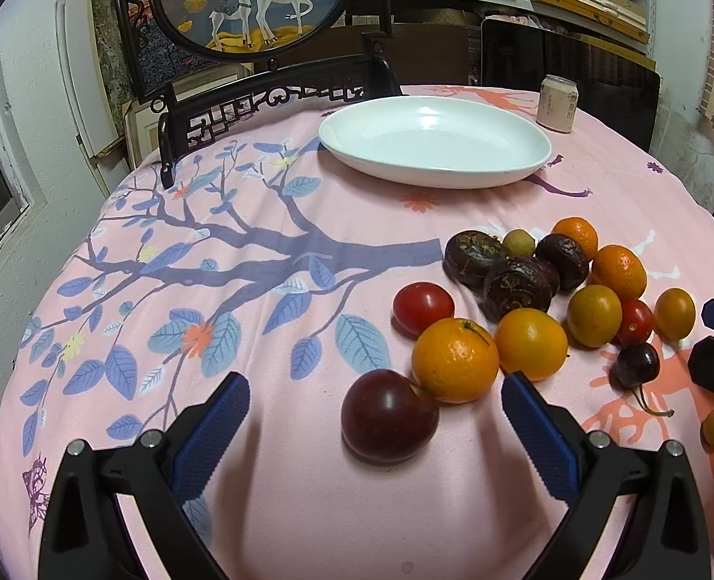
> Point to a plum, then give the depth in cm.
(388,415), 10.9 cm
